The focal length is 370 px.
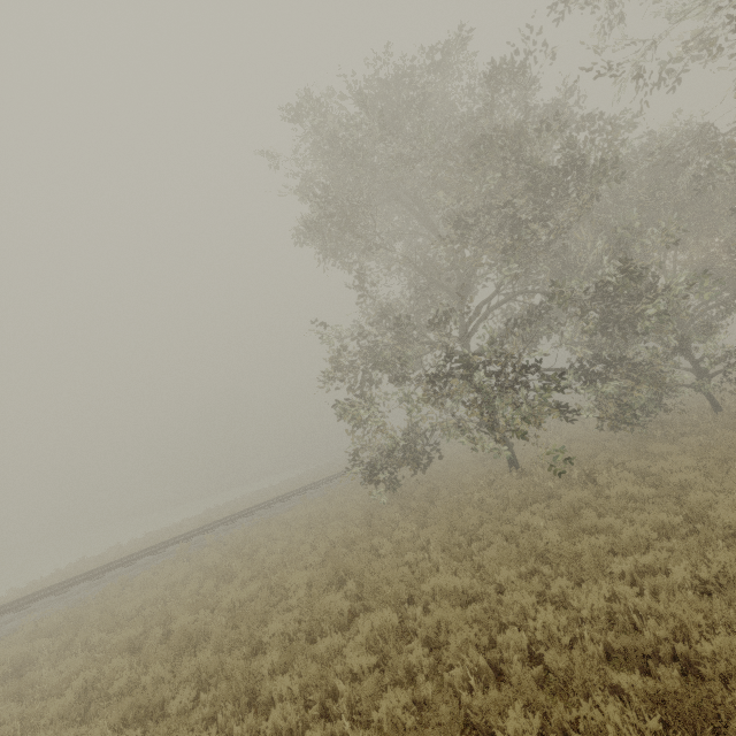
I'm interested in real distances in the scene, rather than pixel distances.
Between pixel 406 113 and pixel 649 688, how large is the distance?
14.8 meters

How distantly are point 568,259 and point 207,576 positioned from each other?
57.3 feet

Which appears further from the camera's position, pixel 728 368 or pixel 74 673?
pixel 728 368

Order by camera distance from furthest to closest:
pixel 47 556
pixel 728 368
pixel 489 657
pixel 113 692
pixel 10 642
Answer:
pixel 47 556
pixel 728 368
pixel 10 642
pixel 113 692
pixel 489 657

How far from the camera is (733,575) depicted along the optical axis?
5.38 m

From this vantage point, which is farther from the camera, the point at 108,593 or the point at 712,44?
the point at 108,593

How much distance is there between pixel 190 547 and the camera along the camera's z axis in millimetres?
17922

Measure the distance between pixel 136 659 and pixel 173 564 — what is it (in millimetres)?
7557

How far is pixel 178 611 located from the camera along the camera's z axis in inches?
394

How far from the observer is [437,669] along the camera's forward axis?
224 inches

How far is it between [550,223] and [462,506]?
32.3 ft

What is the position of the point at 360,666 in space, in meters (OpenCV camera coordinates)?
(-0.12, 4.78, 5.89)

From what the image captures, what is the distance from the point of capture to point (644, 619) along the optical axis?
5.26 metres

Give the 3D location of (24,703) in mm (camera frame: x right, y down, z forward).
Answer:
(-7262, 7092, 7785)

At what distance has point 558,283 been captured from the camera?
9977 mm

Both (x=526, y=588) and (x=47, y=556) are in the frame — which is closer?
(x=526, y=588)

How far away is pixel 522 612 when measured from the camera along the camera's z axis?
587 cm

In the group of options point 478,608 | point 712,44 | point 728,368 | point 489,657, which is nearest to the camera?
point 489,657

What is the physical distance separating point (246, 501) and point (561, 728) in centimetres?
3048

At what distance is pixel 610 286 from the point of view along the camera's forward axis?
11.6 m

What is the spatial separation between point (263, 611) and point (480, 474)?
10.0 m
